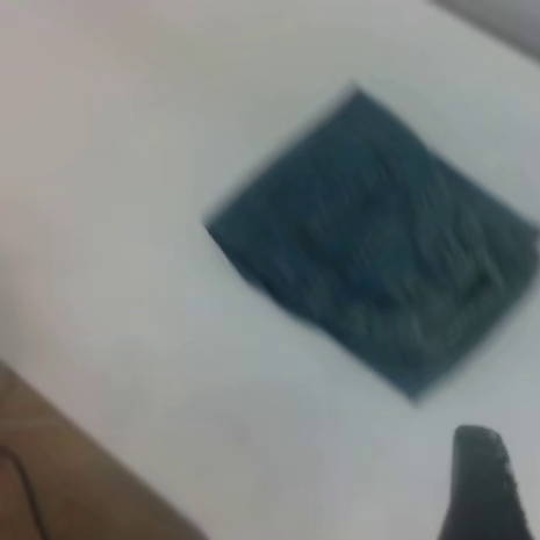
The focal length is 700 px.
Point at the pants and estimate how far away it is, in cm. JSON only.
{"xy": [373, 244], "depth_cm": 64.0}
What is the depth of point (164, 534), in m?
0.562
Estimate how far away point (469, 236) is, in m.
0.639
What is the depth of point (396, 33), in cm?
77.3
